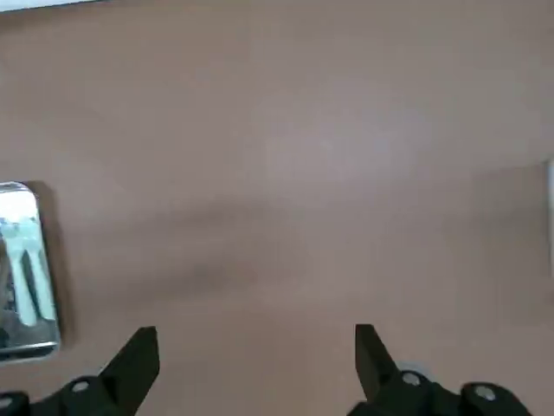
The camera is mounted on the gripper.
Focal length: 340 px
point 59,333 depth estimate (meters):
0.512
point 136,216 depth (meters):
0.501
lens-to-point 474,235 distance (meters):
0.507
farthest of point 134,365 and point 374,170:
point 374,170
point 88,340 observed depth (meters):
0.515
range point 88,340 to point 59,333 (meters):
0.045
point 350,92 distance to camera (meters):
0.488
